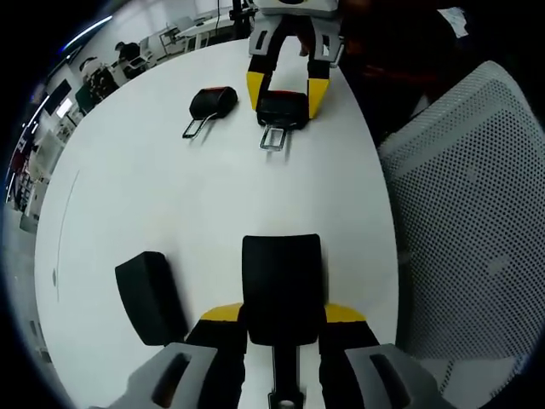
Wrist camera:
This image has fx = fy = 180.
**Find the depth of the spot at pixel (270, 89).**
20.1 centimeters from the camera.

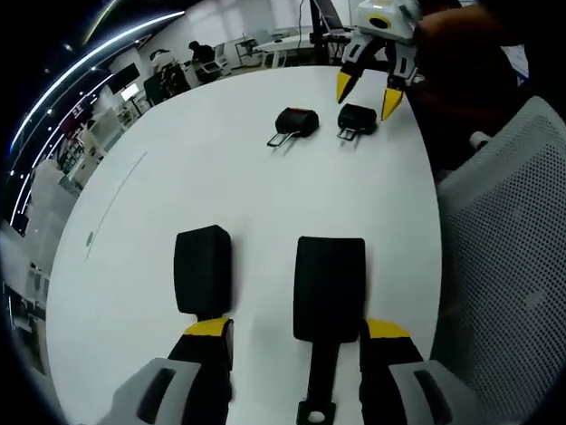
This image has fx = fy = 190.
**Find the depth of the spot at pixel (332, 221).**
17.4 centimeters from the camera.

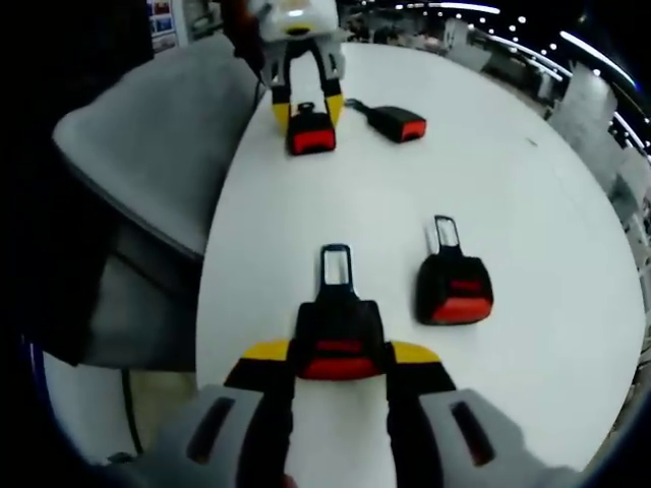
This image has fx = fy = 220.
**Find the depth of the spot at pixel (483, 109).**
36.0 centimeters from the camera.

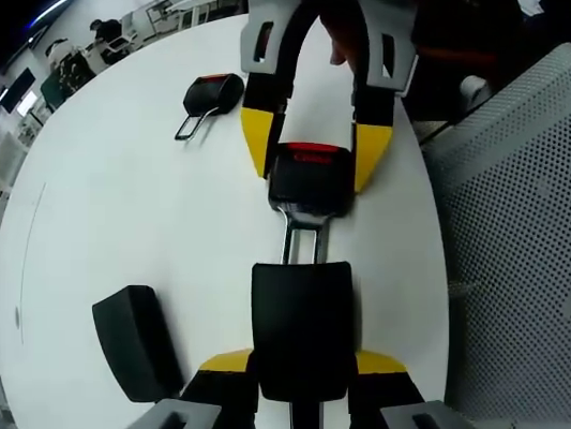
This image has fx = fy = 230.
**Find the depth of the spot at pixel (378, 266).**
13.0 centimeters from the camera.

